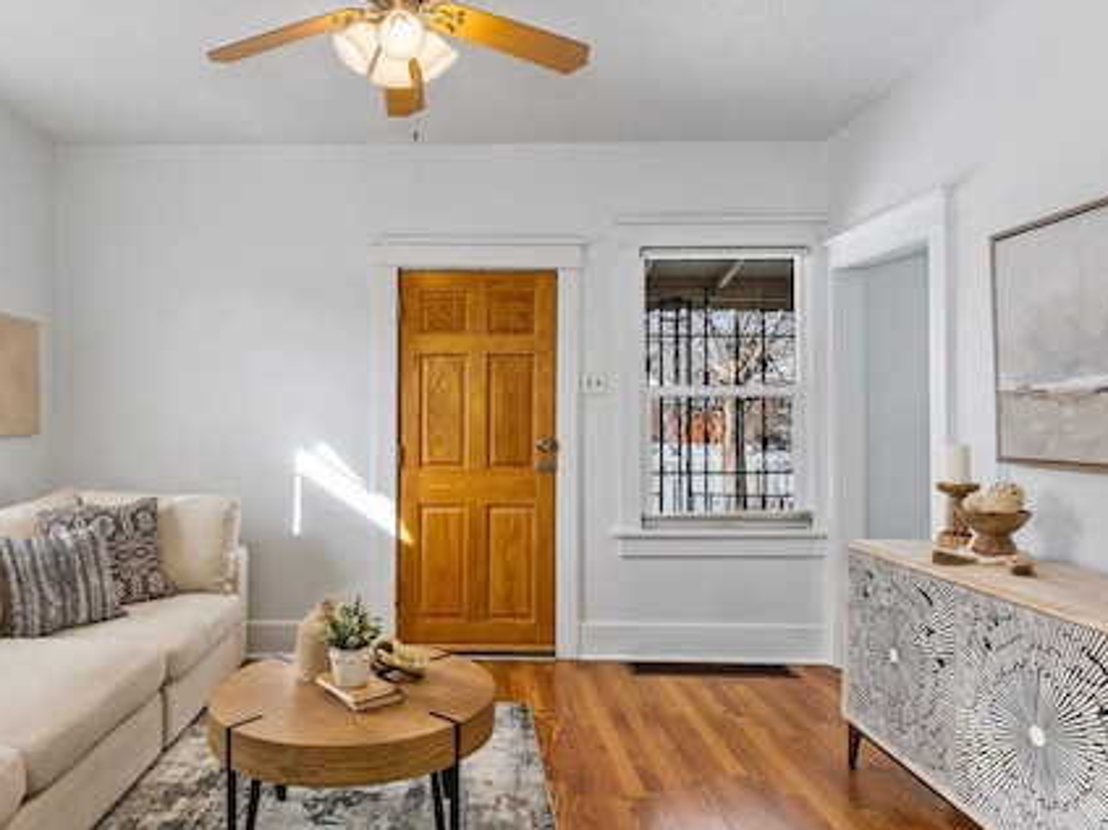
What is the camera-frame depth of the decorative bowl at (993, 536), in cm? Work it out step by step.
Opposite edges: (963, 517), (1032, 517)
Physical size across the view ≈ 20.9 cm
Size in the image = 1032 - 963 = 69 px
Focal length ≈ 810 px
Depth = focal length × physical size / size in the image = 810 × 20.9 / 69 = 245.3 cm
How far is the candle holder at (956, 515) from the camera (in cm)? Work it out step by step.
Opposite edges: (957, 481), (957, 548)
Physical size across the view ≈ 22.3 cm
Size in the image = 548 - 481 = 67 px
Depth = focal length × physical size / size in the image = 810 × 22.3 / 67 = 269.6 cm
